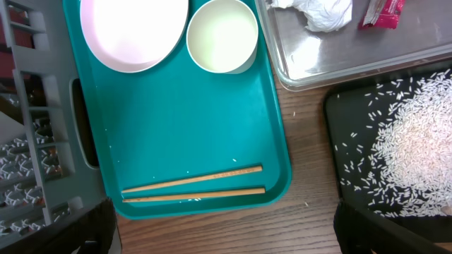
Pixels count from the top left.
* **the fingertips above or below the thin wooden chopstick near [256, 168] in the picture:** Below
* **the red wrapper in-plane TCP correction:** Right 15.8 centimetres, up 7.6 centimetres
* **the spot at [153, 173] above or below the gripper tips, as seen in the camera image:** Above
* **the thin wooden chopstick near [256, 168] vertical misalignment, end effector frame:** Down 11.7 centimetres
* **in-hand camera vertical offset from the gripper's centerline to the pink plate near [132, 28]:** Up 6.2 centimetres
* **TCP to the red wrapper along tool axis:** 18.3 centimetres
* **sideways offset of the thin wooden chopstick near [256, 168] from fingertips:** Right 4.4 centimetres
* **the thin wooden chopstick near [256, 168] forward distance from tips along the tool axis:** 19.6 centimetres
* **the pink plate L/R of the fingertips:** Left
